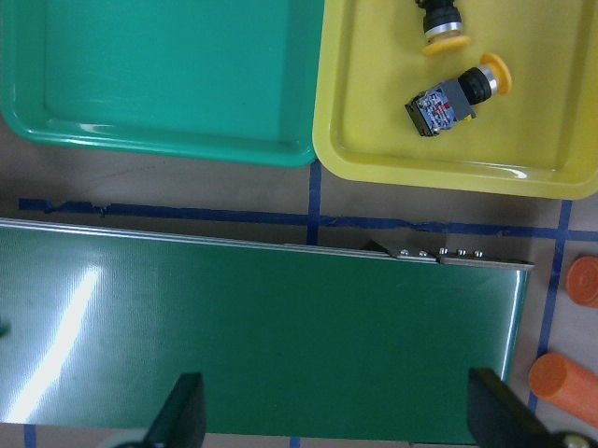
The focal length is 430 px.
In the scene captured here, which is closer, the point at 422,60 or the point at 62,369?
the point at 62,369

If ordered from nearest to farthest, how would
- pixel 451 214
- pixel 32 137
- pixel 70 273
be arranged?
pixel 70 273 < pixel 32 137 < pixel 451 214

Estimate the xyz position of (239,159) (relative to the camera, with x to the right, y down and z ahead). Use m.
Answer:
(-0.049, -0.052, 0.349)

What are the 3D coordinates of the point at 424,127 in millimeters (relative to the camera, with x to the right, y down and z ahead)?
(103, -80, 361)

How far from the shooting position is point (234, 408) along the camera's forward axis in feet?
1.104

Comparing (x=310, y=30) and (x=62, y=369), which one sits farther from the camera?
(x=310, y=30)

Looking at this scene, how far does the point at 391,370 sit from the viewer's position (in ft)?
1.129

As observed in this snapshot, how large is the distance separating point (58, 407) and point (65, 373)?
28mm

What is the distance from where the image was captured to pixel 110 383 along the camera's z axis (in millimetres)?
325

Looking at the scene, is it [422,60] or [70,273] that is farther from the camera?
[422,60]

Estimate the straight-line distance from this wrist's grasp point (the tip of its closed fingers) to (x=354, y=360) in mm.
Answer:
189

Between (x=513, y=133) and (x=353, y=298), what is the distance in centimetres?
21.2

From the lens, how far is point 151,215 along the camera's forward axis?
14.75 inches

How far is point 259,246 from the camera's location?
12.59 inches

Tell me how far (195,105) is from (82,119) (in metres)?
0.093

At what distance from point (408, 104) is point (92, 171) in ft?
0.889

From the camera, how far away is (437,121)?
352 millimetres

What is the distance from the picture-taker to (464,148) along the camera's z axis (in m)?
0.387

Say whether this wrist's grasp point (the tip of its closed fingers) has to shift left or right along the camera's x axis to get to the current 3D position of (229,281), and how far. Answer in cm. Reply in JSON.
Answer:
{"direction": "left", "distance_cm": 6.5}

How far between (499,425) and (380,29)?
32.7 centimetres

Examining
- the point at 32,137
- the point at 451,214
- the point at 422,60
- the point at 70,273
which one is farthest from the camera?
the point at 451,214

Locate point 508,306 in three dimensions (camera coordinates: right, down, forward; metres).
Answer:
(0.165, 0.065, 0.344)

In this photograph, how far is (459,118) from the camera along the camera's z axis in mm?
351

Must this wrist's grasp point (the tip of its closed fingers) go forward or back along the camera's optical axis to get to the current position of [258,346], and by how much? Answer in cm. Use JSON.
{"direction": "forward", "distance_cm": 17.1}

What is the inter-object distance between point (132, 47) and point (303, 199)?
187 mm

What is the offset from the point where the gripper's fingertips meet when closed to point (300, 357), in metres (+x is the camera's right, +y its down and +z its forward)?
(-0.012, 0.045, 0.175)

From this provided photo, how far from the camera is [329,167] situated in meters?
0.352
